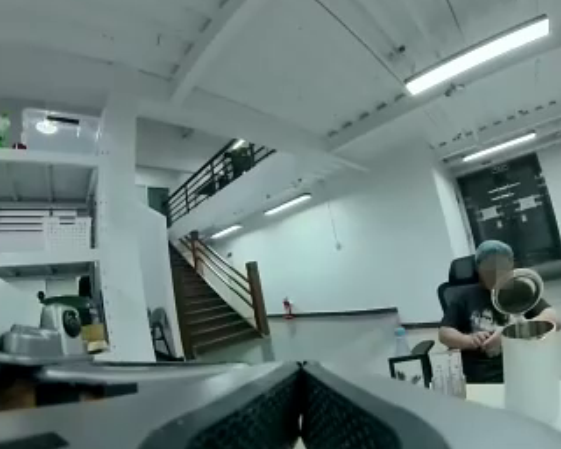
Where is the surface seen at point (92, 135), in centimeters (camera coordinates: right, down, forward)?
(-98.2, -46.3, 122.0)

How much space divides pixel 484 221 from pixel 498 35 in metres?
4.273

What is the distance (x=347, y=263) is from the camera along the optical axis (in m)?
4.536

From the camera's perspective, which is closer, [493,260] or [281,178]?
[493,260]

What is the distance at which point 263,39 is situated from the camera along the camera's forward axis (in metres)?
1.781

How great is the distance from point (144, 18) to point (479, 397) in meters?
2.469

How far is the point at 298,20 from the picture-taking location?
1634 millimetres

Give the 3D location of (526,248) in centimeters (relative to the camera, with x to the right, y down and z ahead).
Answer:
(461.6, 40.1, 381.0)

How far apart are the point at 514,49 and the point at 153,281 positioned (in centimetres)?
499.2

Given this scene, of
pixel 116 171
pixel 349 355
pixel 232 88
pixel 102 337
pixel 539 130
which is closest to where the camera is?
pixel 102 337

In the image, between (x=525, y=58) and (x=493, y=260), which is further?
(x=525, y=58)

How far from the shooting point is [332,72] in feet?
7.252

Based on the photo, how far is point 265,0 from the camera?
1.258 meters

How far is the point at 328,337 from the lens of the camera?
3.531m

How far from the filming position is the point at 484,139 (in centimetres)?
353.0

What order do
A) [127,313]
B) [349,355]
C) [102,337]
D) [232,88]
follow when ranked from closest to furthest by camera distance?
[102,337] → [127,313] → [232,88] → [349,355]

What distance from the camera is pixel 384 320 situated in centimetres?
384.0

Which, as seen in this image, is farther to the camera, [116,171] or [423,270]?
[423,270]

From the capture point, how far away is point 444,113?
301.5 centimetres

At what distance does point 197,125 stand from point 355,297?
12.012 feet

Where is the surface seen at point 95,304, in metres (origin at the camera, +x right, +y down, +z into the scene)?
(-0.910, 0.377, 1.146)

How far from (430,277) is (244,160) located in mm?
3891

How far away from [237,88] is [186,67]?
24.00 inches
